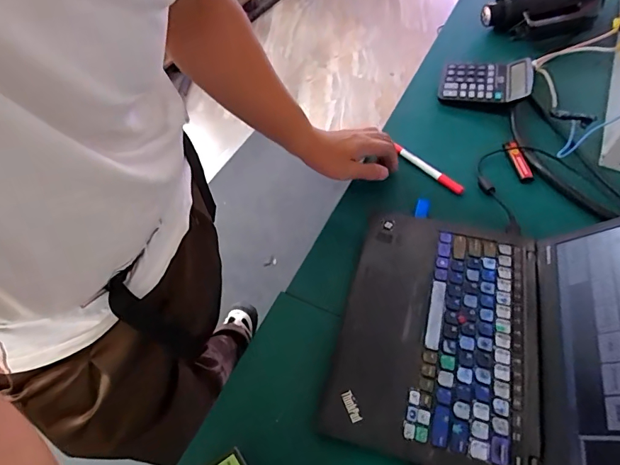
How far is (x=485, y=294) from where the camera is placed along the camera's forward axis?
510mm

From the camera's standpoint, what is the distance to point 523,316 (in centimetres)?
49.0

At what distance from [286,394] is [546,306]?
309 millimetres

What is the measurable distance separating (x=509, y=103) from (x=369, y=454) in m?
0.617

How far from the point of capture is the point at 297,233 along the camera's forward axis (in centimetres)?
161.0

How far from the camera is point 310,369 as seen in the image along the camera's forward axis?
0.460 metres

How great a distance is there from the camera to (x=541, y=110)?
76.1 centimetres

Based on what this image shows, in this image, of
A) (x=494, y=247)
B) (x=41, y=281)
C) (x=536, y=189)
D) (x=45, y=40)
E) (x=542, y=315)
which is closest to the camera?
(x=45, y=40)

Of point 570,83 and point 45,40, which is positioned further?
point 570,83

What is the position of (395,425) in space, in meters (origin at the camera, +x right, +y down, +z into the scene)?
(0.083, 0.191, 0.418)

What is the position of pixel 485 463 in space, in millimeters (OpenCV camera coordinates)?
(161, 214, 394)

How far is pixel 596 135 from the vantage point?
0.713 metres

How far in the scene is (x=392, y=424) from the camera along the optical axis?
41.8 cm

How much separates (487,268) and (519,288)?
42 mm

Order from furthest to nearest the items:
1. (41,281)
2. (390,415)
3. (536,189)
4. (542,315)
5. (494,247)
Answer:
(536,189) → (494,247) → (542,315) → (390,415) → (41,281)

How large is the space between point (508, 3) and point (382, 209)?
0.577m

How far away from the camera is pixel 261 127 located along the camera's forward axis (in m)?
0.568

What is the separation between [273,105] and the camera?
55.2cm

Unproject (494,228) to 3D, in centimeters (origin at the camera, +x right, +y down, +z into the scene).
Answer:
(24.4, -0.3, 58.6)

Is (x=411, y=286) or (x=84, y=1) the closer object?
(x=84, y=1)

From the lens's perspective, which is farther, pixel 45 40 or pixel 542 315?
pixel 542 315

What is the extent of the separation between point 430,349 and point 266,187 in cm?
131.0

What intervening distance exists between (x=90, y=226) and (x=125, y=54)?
0.444 feet
